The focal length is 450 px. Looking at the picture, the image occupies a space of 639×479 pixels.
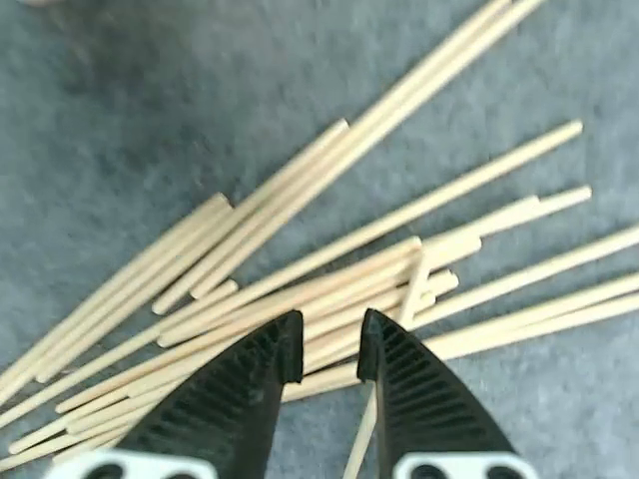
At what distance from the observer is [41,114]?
0.654 feet

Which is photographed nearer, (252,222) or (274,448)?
(252,222)

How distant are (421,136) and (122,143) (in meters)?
0.128

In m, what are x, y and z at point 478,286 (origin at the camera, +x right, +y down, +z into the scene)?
(0.061, 0.020, 0.188)

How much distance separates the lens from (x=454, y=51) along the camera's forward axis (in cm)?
17.3

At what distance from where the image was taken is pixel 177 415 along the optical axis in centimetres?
8.6

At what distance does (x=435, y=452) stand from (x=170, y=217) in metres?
0.157

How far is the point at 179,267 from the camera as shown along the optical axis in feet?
0.653

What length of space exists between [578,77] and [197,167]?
0.156 metres

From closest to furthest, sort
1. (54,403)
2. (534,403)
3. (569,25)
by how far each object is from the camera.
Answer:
(569,25) → (534,403) → (54,403)

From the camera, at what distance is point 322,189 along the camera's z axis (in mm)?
187

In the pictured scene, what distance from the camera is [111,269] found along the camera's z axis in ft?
0.679

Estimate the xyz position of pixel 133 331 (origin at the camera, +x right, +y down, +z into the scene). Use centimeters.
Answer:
(-9.2, 4.3, 21.1)

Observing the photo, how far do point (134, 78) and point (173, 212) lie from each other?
2.30 inches

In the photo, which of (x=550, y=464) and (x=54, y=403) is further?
(x=54, y=403)

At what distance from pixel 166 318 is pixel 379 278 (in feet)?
0.324

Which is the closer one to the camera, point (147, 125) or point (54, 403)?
point (147, 125)

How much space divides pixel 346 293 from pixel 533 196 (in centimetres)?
8.5

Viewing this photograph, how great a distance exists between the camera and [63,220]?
0.676 feet

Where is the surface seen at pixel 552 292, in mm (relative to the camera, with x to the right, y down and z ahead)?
(90, 22, 185)

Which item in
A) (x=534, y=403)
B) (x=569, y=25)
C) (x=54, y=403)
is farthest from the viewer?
(x=54, y=403)

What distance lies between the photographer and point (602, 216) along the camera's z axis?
178 mm

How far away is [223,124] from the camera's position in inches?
7.47
